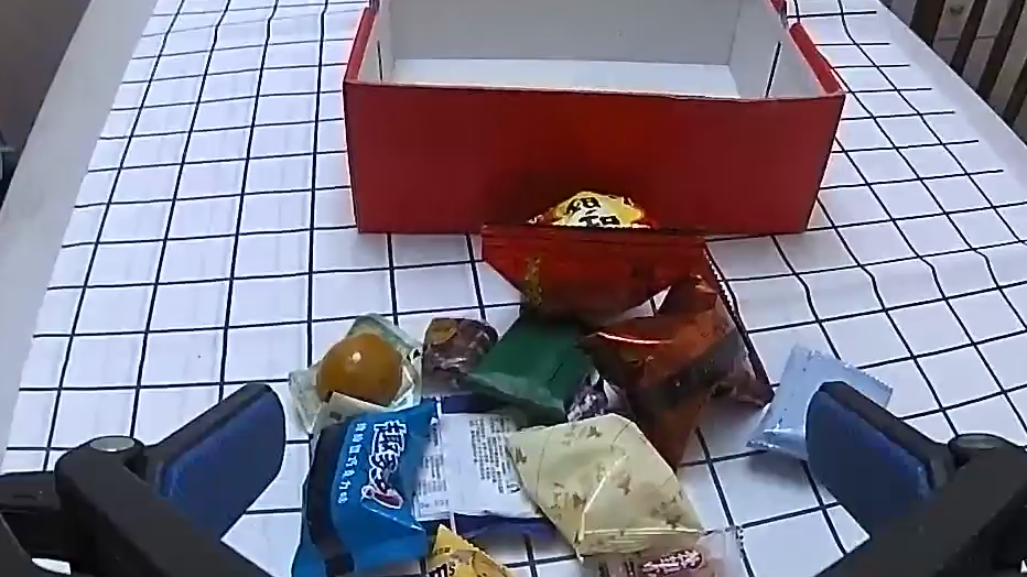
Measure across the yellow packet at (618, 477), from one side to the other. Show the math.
Physical size ≈ 5.4 cm
Edges: (556, 526), (654, 449)
Size in pixels = √((654 - 556)² + (526 - 449)²) = 125 px
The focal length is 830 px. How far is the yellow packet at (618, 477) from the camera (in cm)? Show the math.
Depth = focal length × physical size / size in pixels = 830 × 5.4 / 125 = 35.9 cm
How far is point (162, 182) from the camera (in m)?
0.52
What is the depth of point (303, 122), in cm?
58.2
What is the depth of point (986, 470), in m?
0.08
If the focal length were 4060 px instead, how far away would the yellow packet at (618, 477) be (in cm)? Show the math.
Depth = focal length × physical size / size in pixels = 4060 × 5.4 / 125 = 175.4 cm
